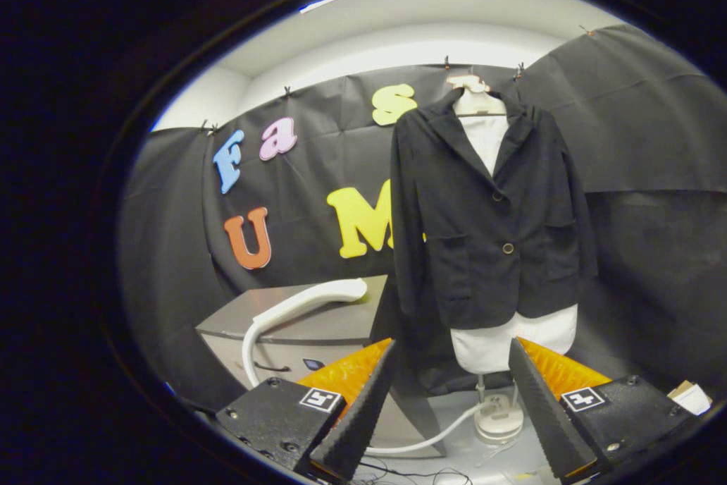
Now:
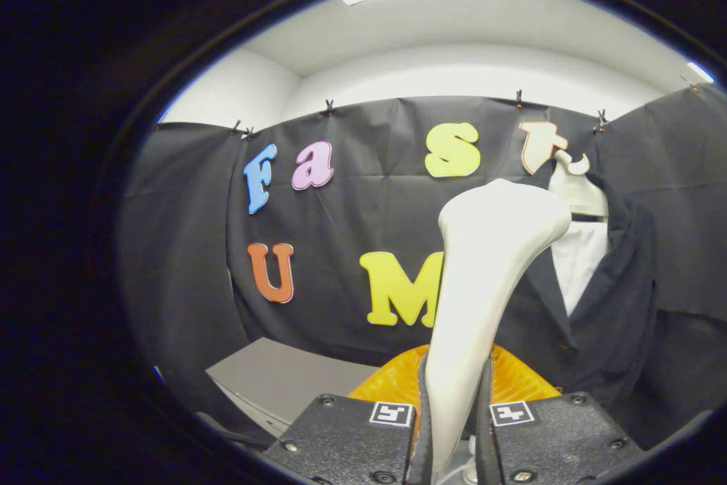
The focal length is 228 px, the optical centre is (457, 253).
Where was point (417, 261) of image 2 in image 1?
[375, 189]
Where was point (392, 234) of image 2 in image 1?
[352, 172]
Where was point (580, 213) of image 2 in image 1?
[484, 112]
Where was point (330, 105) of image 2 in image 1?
[287, 90]
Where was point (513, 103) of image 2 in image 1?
[442, 66]
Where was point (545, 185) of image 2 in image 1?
[455, 102]
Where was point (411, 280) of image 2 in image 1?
[373, 206]
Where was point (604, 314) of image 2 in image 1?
[523, 176]
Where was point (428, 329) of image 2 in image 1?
[393, 250]
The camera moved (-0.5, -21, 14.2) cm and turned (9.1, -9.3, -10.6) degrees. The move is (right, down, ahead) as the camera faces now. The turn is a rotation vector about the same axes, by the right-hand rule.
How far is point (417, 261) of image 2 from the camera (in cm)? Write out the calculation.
Match in image 1: (375, 189)
Lens distortion: too large to triangulate
Depth ≈ 72.5 cm
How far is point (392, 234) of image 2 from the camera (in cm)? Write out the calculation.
Match in image 1: (352, 172)
Lens distortion: too large to triangulate
Depth ≈ 71.8 cm
